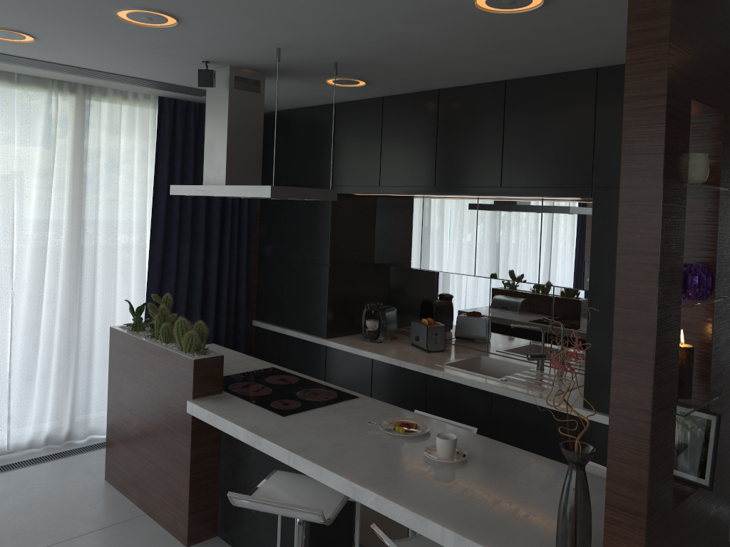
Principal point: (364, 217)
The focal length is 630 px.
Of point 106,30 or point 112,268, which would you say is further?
point 112,268

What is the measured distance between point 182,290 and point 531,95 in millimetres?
3068

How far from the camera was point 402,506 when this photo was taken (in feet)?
7.02

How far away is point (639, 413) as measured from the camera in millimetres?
1606

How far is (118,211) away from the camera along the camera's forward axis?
15.5 feet

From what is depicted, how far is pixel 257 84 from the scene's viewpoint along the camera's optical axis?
378cm

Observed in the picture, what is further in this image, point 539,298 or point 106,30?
point 539,298

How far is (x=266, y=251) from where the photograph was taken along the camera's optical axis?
17.5 ft

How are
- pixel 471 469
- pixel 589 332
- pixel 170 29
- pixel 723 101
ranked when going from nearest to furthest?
pixel 723 101, pixel 471 469, pixel 170 29, pixel 589 332

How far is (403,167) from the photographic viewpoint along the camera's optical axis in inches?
167

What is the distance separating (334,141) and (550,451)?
2.58m

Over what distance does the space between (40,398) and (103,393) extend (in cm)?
43

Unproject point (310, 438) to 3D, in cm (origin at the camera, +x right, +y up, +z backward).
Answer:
(-24, -96, -273)

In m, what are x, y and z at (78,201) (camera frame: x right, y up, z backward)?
(-2.02, 0.11, -4.44)

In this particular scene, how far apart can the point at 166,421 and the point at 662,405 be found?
2.61m

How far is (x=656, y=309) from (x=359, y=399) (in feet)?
6.65

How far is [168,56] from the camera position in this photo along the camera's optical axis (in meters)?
3.44

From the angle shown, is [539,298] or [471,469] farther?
[539,298]

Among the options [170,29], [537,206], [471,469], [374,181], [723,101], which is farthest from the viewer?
[374,181]

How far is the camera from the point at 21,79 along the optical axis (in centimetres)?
420

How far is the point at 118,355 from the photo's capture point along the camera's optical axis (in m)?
3.83

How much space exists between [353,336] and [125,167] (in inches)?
84.9

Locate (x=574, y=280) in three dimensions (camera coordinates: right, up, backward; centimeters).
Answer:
(129, -39, -386)
